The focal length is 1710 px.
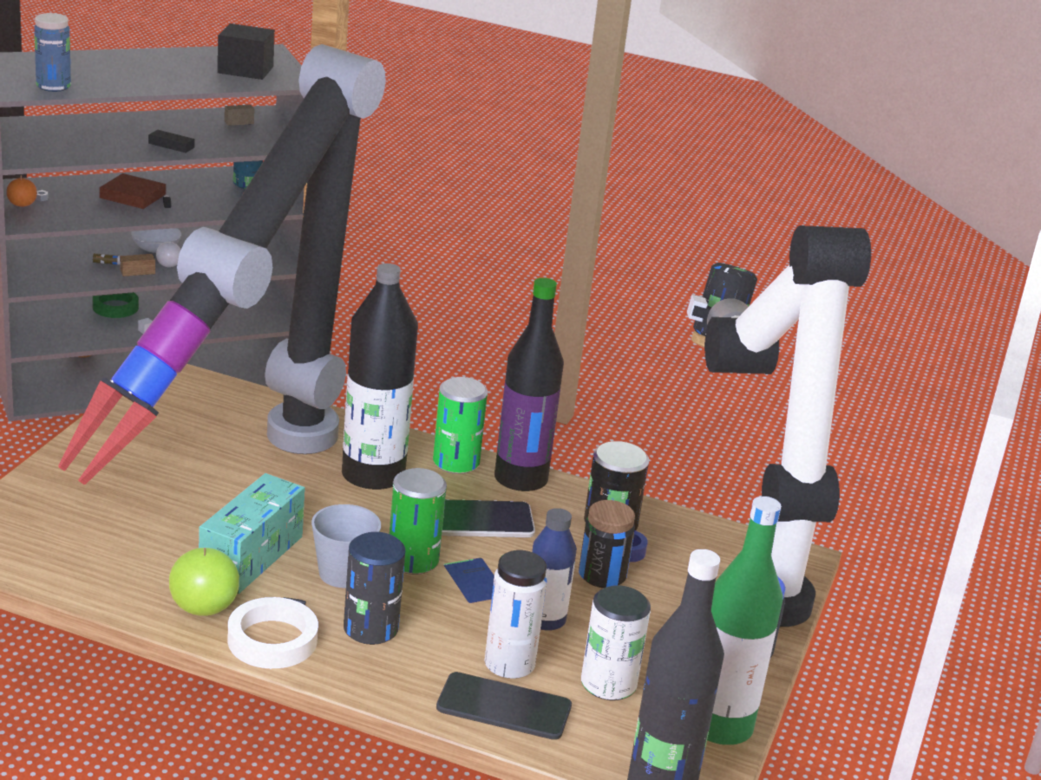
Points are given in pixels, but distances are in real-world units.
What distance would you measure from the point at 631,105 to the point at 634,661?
427.7cm

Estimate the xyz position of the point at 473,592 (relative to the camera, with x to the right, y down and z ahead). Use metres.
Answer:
(-0.059, 0.253, 2.133)

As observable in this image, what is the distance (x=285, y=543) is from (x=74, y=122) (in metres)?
1.901

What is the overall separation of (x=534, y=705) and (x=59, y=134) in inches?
86.91

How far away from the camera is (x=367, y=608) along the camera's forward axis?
1.992m

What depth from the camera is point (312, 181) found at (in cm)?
223.4

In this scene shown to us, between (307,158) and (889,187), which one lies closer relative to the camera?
(307,158)

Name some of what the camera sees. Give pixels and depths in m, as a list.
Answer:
- can (618, 476): 2.223 m
- card (472, 579): 2.157 m

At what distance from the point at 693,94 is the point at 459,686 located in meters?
4.510

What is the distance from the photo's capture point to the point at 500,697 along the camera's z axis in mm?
1950

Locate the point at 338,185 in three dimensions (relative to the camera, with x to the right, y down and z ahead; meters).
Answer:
(-0.237, -0.266, 2.231)

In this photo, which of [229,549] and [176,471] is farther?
[176,471]

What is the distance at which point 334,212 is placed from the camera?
224.5 cm

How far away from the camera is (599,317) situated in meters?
4.530

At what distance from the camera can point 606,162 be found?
372.3 centimetres

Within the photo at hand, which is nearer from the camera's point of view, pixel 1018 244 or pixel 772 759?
pixel 772 759

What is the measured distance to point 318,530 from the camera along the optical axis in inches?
83.49

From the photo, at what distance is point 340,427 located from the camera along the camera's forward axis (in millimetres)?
2447
